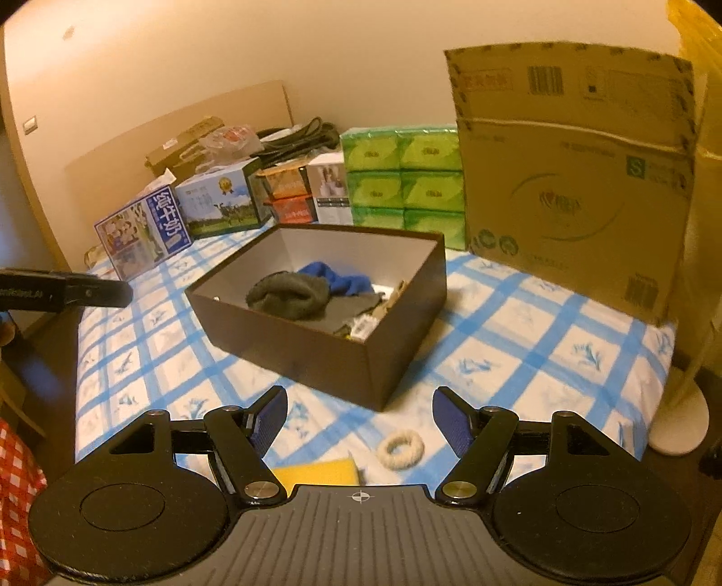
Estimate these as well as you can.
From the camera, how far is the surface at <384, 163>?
~25.1 inches
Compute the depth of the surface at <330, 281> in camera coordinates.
~23.0 inches
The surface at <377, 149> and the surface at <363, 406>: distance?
~19.7 inches
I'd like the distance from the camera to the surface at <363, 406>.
~15.8 inches
